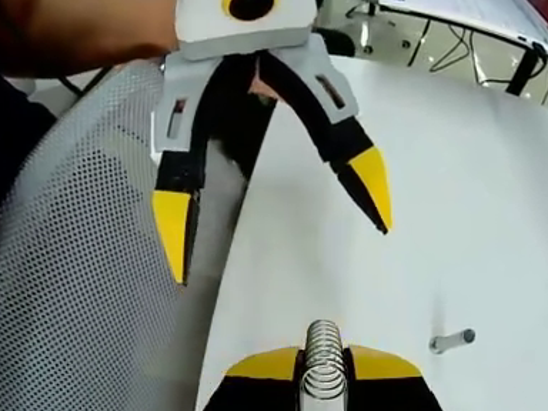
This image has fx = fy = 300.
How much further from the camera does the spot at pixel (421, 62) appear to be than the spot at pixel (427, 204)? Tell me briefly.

Roughly 57.9 inches farther from the camera.

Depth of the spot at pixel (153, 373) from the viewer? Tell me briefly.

Approximately 8.9 inches.

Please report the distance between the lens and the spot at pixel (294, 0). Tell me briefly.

I'd say 5.1 inches.

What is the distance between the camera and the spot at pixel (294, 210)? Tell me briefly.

Somewhere near 12.0 inches.

